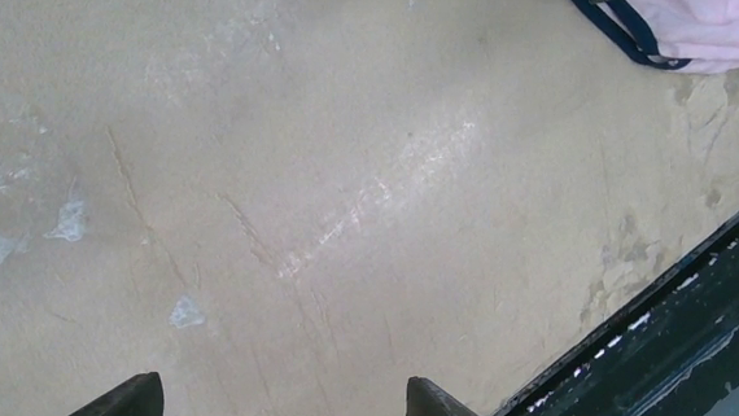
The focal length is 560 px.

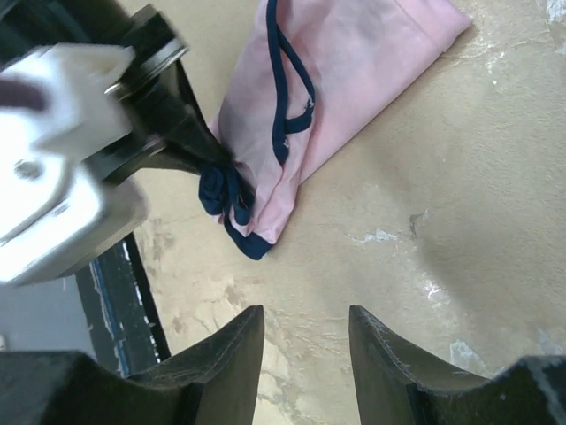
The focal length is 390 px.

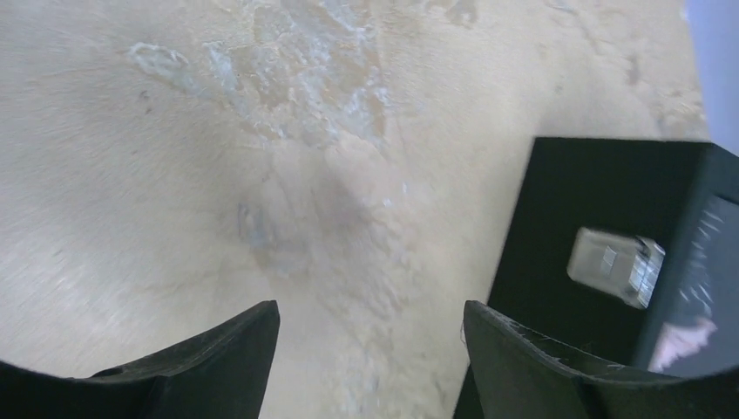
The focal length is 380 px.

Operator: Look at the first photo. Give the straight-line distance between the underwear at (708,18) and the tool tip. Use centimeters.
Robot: Around 35.9 centimeters
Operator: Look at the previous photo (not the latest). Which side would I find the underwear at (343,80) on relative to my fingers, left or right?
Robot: Right
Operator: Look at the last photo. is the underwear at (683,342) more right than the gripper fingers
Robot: Yes
